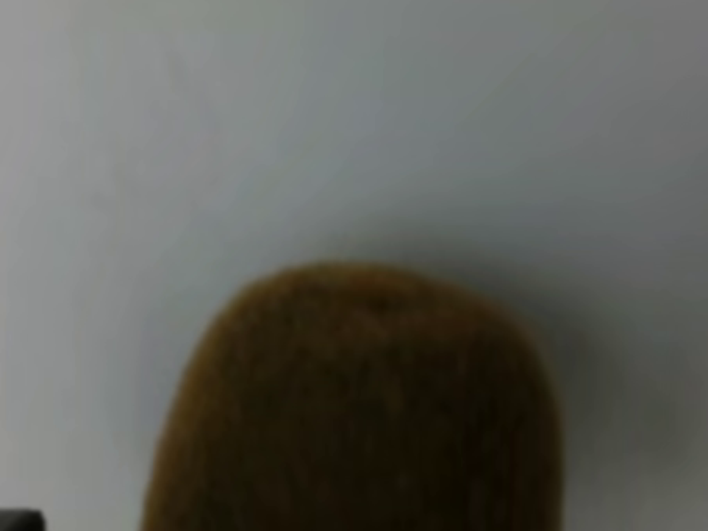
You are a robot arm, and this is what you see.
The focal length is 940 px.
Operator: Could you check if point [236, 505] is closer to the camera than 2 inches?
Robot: No
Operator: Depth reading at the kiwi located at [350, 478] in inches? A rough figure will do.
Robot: 5 inches.
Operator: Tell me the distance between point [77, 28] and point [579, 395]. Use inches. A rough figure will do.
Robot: The distance is about 4 inches.
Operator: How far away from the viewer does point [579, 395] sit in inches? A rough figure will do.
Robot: I'd estimate 6 inches.
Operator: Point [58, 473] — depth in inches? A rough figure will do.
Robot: Depth: 6 inches.
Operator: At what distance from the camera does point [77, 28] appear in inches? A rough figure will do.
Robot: Close to 6 inches.
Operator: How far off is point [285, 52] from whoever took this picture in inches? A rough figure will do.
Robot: Approximately 6 inches.
